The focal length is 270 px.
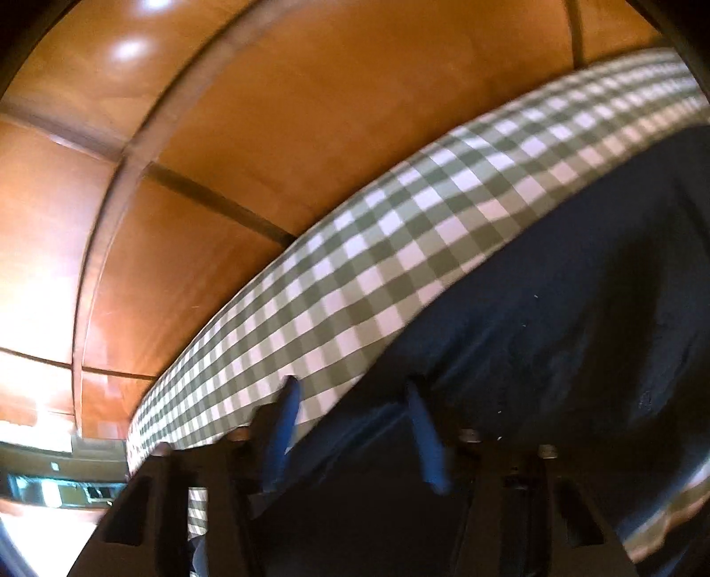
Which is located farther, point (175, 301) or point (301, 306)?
point (175, 301)

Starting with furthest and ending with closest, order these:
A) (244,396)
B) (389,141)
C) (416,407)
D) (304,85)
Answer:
(244,396), (389,141), (304,85), (416,407)

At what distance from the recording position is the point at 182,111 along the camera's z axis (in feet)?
0.36

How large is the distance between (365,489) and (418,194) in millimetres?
195

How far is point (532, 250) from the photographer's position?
11.6 cm

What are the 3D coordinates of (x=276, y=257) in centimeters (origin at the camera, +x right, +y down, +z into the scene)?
(-7.3, -4.9, 26.0)

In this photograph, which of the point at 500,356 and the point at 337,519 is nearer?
the point at 500,356

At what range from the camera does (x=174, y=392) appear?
1.048 feet

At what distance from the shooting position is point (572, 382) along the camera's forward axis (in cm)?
9.7

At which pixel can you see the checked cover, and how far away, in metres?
(355, 289), 0.182 metres

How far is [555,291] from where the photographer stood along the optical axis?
11.1 centimetres

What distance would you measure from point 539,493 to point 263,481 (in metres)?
0.07

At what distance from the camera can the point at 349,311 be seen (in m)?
0.18

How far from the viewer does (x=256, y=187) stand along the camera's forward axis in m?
0.19

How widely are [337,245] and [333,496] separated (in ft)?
0.58

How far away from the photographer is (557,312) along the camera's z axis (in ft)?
0.35

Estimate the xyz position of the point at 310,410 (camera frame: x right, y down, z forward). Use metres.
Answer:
(-0.028, 0.072, 0.181)

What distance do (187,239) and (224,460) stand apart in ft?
0.66
